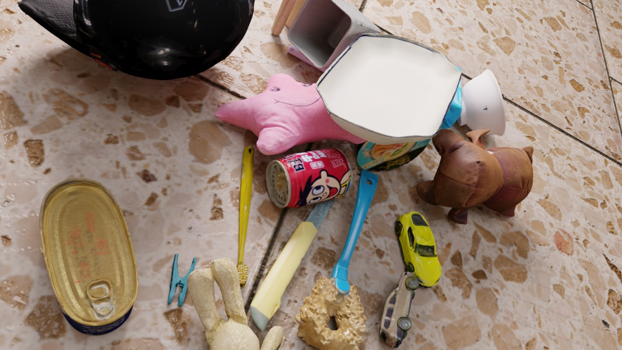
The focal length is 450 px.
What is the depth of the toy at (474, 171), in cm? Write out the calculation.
Opposite edges: (416, 185), (532, 184)
Real span ≈ 17.5 cm
Span in the image = √((532 - 416)² + (185 - 184)²) = 116 px
Depth = focal length × real span / span in the image = 450 × 17.5 / 116 = 67.9 cm
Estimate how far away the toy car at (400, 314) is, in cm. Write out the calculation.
Opposite edges: (405, 272), (391, 346)
Real span ≈ 9.1 cm
Span in the image = √((405 - 391)² + (346 - 272)²) = 75 px
Depth = focal length × real span / span in the image = 450 × 9.1 / 75 = 54.6 cm
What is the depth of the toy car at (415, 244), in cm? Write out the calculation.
Opposite edges: (408, 212), (428, 287)
Real span ≈ 10.4 cm
Span in the image = √((428 - 408)² + (287 - 212)²) = 78 px
Depth = focal length × real span / span in the image = 450 × 10.4 / 78 = 60.0 cm
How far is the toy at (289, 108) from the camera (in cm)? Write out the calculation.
Opposite edges: (215, 112), (364, 141)
Real span ≈ 20.7 cm
Span in the image = √((364 - 215)² + (141 - 112)²) = 152 px
Depth = focal length × real span / span in the image = 450 × 20.7 / 152 = 61.3 cm
